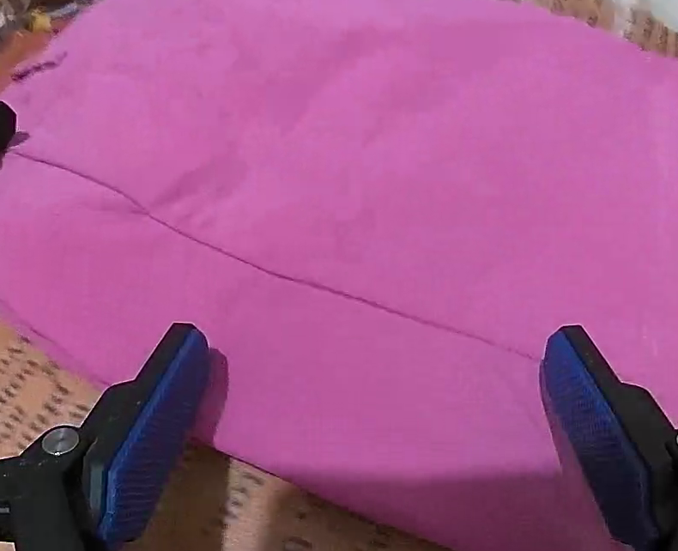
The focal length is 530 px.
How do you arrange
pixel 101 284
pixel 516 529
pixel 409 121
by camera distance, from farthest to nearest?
pixel 409 121, pixel 101 284, pixel 516 529

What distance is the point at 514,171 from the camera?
0.161 meters

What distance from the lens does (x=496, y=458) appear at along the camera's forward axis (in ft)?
0.360

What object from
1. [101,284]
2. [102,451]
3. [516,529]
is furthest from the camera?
[101,284]

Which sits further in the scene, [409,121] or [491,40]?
[491,40]

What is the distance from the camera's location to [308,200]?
0.508ft

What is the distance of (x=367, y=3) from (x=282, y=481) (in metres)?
0.189

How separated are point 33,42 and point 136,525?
0.413 meters

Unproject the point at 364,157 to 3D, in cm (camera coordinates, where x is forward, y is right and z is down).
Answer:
(16.4, 0.8, -3.7)

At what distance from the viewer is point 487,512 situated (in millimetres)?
105

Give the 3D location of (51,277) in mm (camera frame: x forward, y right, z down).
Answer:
(143, -86, 3)

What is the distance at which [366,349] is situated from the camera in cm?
12.9

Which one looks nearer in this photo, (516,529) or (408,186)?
(516,529)

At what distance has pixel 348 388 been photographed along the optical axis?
0.406 ft

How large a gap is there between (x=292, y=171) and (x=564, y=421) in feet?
0.349

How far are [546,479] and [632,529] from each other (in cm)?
4.0

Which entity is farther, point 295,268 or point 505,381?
point 295,268

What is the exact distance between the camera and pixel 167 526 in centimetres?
11.0

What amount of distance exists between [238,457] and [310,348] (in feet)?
0.106

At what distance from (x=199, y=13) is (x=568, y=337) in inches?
7.77

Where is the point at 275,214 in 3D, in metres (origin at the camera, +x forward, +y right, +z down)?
(0.152, -0.018, -0.018)

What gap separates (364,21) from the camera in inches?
7.82

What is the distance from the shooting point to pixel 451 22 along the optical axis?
20.2 cm
